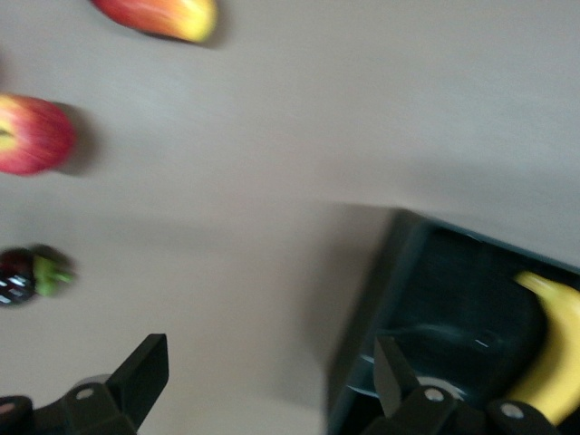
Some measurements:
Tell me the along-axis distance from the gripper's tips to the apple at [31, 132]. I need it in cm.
Around 14.5 cm to go.
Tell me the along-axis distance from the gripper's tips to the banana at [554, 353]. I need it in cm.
Around 19.9 cm to go.
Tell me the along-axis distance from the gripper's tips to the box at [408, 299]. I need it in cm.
Around 21.7 cm to go.
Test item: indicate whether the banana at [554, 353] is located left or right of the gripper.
Easy: right.
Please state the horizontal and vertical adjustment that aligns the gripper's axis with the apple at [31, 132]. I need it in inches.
It's 8.4 in left and 5.0 in up.
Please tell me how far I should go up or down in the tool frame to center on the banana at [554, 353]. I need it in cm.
You'd move 9.7 cm down.
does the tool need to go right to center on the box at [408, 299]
Yep.
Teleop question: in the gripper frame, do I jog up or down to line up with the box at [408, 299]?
You'd move down.
